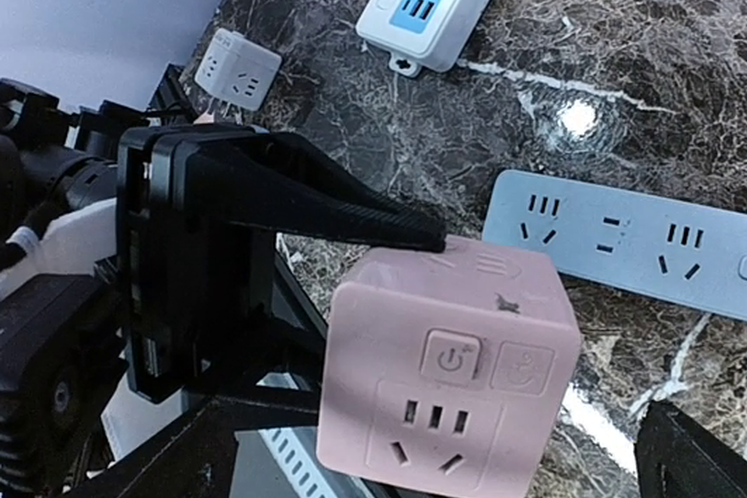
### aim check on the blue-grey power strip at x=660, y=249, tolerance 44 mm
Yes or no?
No

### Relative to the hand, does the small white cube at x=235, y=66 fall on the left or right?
Left

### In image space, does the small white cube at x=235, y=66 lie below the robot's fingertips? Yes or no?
No

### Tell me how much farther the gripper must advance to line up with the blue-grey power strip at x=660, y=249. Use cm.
Around 10.2 cm

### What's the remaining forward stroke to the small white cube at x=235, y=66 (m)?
Around 0.333 m

